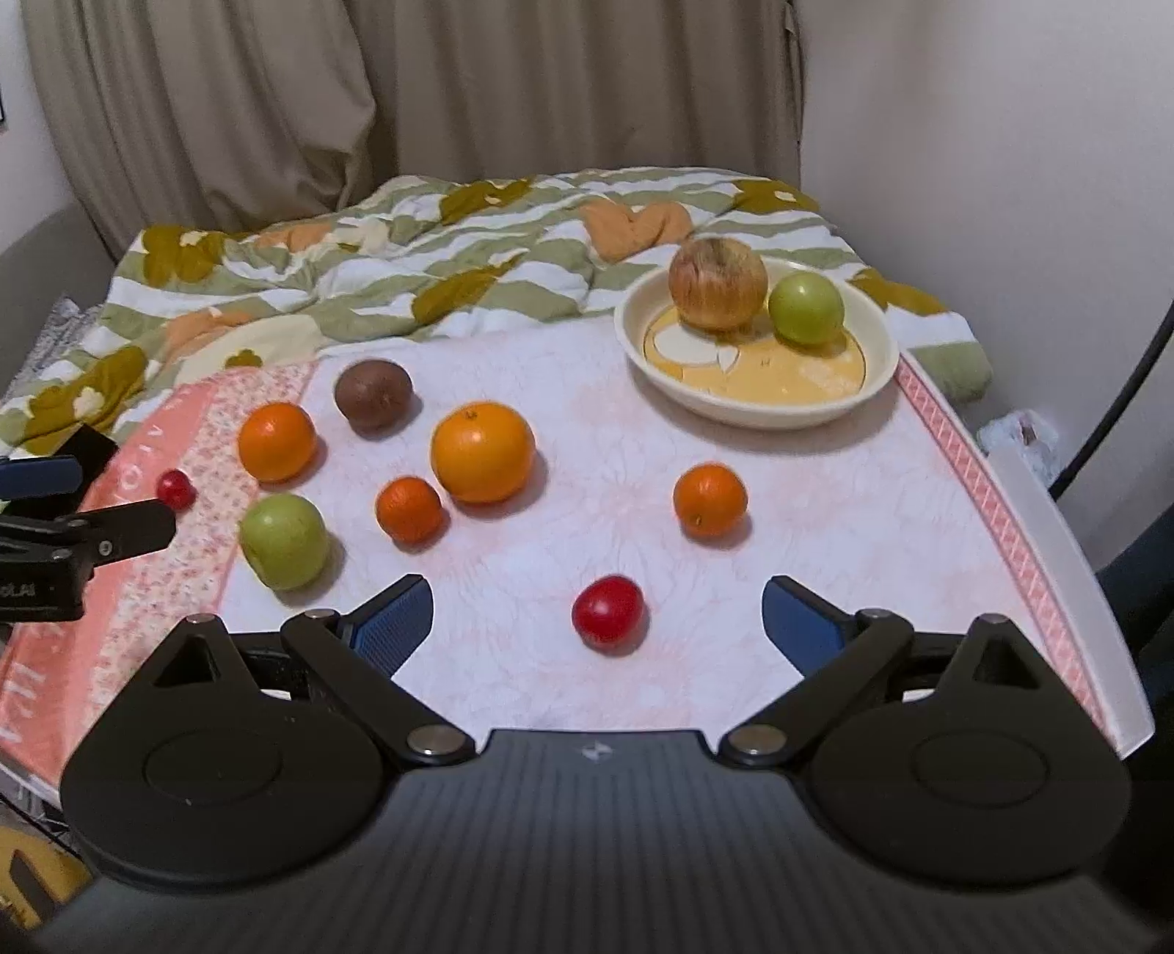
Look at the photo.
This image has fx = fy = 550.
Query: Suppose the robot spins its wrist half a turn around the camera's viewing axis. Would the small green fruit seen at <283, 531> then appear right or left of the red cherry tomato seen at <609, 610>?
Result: right
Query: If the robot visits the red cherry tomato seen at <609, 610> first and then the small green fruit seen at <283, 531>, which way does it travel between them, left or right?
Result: left
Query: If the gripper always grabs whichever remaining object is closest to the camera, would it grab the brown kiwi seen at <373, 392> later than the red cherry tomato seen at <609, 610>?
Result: yes
